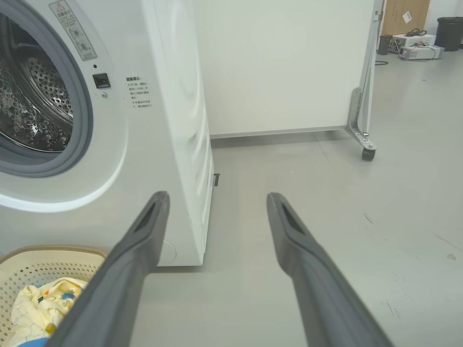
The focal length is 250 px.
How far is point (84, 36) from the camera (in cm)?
34.6
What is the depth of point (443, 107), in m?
1.295
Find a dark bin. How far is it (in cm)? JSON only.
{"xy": [451, 28], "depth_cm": 220.8}
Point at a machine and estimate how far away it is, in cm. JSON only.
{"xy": [44, 91], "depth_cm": 71.3}
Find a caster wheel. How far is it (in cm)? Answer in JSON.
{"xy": [368, 152], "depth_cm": 93.8}
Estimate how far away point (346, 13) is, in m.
0.814
